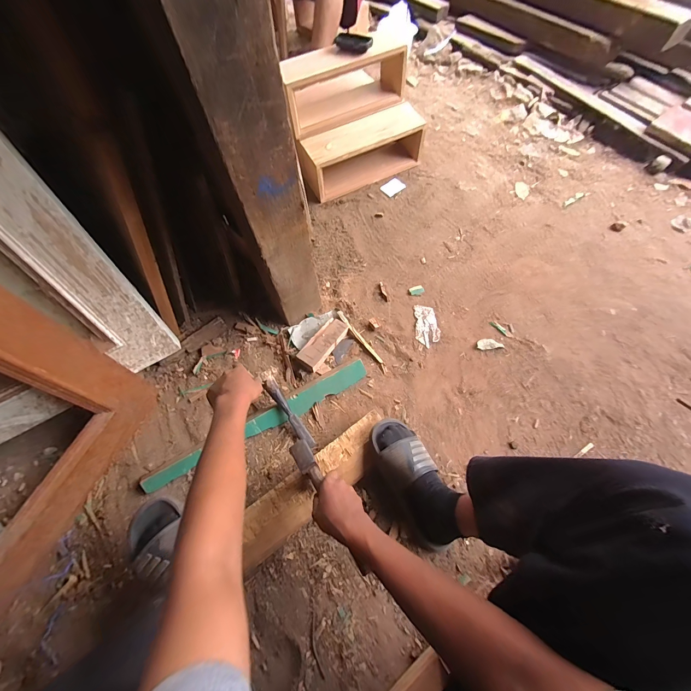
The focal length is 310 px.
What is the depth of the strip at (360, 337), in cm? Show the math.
Edges: (337, 311), (383, 366)
True size ≈ 19.3 cm
Apparent size = √((383 - 337)² + (366 - 311)²) = 72 px
Depth = focal length × true size / apparent size = 310 × 19.3 / 72 = 83.1 cm
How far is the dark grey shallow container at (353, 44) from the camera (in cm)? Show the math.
Edges: (334, 40), (371, 47)
True size ≈ 11.0 cm
Apparent size = √((371 - 334)² + (47 - 40)²) = 38 px
Depth = focal length × true size / apparent size = 310 × 11.0 / 38 = 89.7 cm
